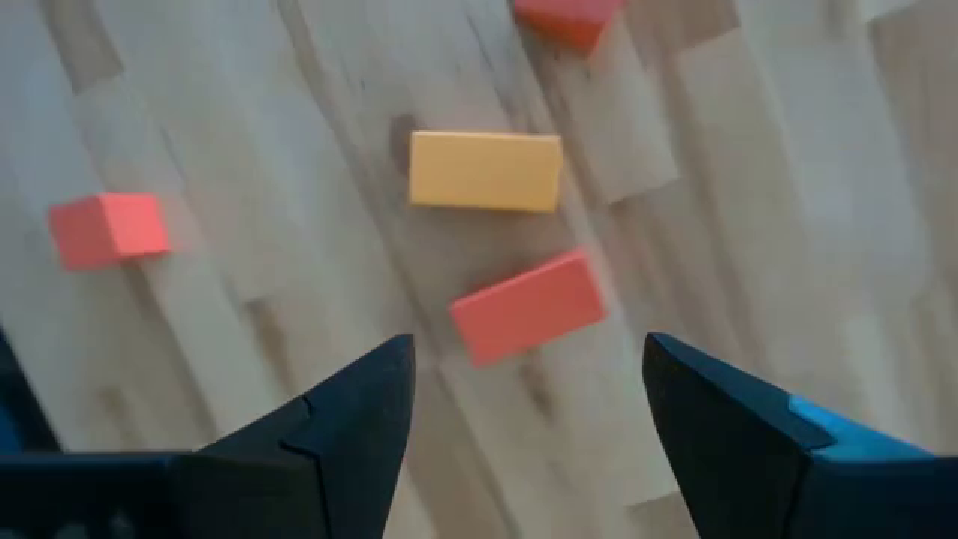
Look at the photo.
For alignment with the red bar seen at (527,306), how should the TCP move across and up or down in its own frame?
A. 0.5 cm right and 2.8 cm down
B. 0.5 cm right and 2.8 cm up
A.

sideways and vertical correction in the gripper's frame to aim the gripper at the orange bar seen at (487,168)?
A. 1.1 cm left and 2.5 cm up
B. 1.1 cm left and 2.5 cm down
A.

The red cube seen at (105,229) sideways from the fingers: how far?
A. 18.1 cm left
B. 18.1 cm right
A.

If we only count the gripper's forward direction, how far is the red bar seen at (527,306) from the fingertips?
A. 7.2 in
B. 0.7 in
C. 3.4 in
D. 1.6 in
C.

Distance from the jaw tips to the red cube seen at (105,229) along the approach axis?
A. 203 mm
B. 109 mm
B.

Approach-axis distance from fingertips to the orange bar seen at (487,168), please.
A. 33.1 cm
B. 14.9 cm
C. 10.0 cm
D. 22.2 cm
C.

